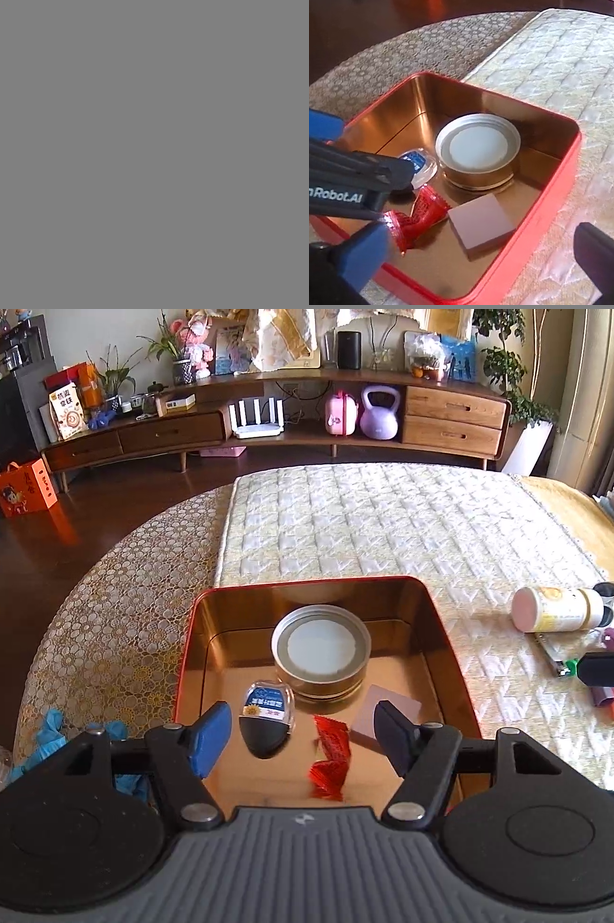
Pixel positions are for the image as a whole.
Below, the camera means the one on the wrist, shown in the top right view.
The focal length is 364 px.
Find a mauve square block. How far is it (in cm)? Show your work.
Pixel: (483, 224)
Edges: (456, 236), (506, 214)
Size in pixels = sqrt((506 - 456)^2 + (236 - 214)^2) = 55 px
Physical size: about 4.2 cm
Distance from the camera = focal length * physical size / size in pixels = 364 * 4.2 / 55 = 27.8 cm
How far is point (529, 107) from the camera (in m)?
0.311
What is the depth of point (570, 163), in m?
0.277
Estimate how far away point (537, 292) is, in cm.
25.0
